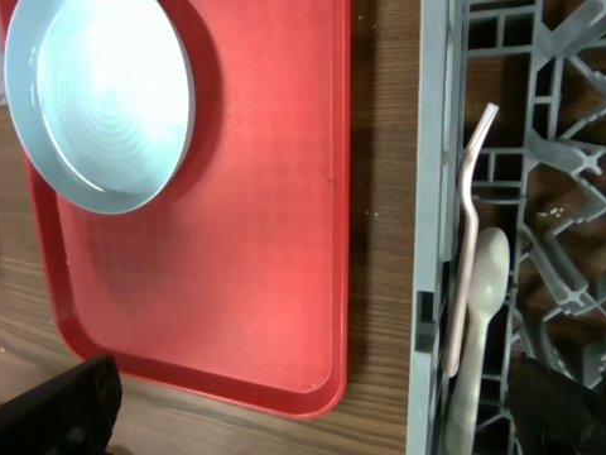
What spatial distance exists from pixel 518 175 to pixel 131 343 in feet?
1.184

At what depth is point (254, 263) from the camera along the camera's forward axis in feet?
1.053

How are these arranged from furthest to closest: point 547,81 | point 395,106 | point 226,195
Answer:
point 226,195, point 395,106, point 547,81

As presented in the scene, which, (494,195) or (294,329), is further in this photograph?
(294,329)

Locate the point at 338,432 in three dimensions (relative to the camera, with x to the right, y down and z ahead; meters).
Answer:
(0.030, 0.167, 0.332)

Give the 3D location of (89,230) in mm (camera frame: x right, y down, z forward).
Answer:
(-196, 3, 380)

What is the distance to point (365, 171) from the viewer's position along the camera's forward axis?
10.73 inches

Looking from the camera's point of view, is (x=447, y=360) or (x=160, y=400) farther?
(x=160, y=400)

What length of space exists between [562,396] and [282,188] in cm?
23.8

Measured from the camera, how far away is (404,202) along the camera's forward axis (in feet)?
0.878

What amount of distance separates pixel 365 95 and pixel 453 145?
0.309ft

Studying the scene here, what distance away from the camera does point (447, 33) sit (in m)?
0.150

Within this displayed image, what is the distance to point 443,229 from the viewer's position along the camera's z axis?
18.0 centimetres

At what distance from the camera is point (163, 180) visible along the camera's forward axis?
0.323 meters

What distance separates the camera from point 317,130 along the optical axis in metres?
0.276

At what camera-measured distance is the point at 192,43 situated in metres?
0.295

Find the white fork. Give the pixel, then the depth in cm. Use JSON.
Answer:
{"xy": [469, 240], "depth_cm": 21.3}

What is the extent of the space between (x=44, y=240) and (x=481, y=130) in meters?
0.386
